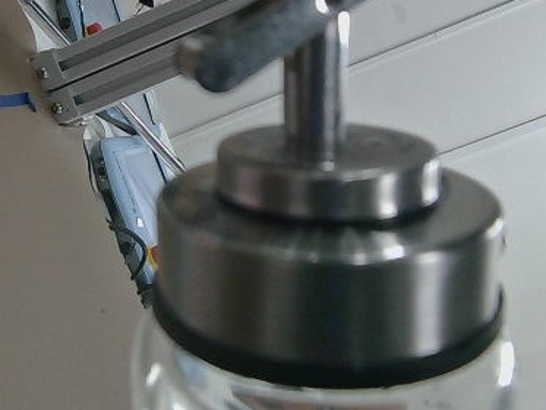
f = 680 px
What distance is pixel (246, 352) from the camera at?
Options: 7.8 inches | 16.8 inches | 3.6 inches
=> 7.8 inches
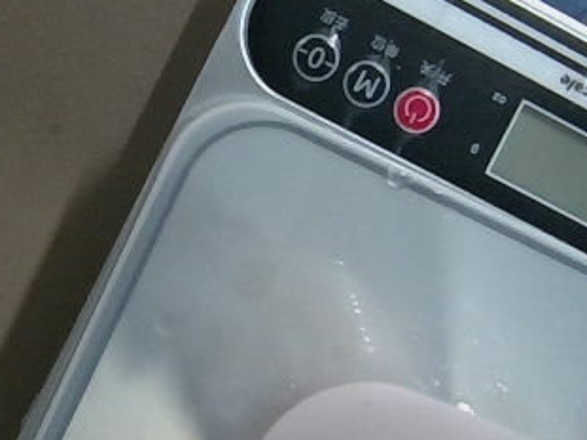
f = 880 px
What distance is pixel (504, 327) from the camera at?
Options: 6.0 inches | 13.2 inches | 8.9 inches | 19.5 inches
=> 8.9 inches
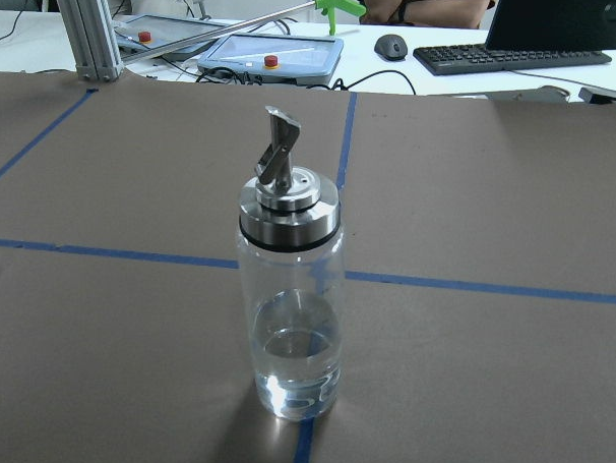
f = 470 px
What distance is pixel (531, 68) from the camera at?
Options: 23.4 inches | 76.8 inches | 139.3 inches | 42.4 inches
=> 42.4 inches
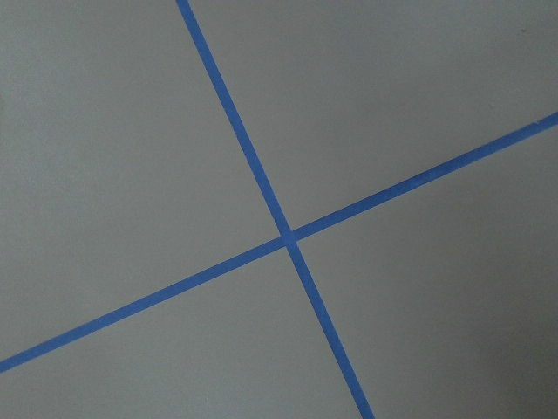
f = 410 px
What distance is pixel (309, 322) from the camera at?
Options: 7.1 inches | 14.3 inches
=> 14.3 inches
